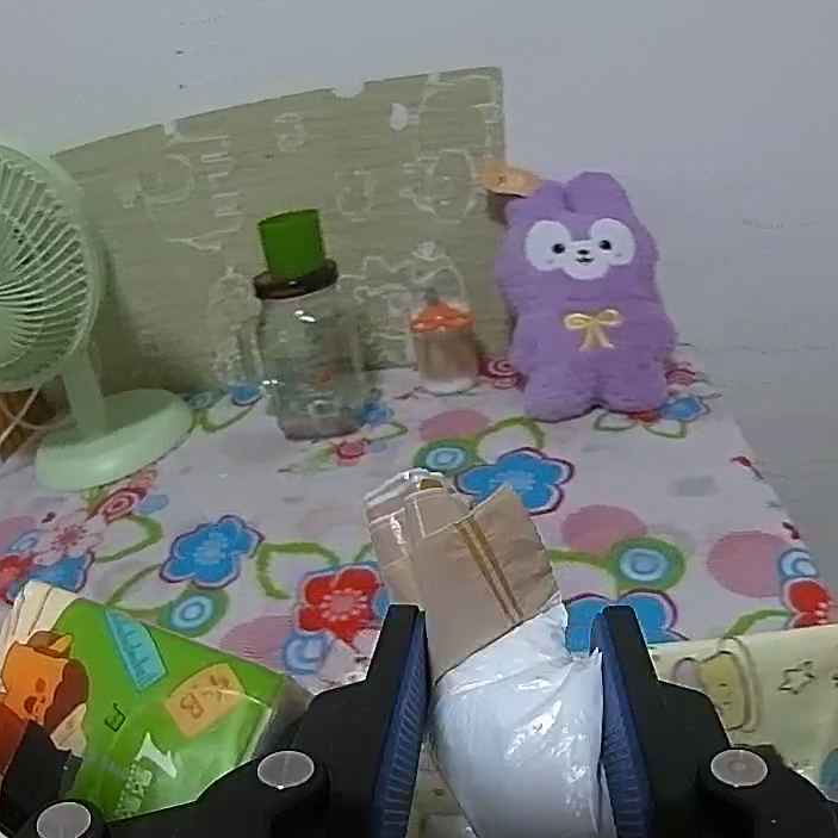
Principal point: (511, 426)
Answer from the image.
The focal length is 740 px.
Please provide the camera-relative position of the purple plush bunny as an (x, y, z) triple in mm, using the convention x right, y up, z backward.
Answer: (56, 156, -587)
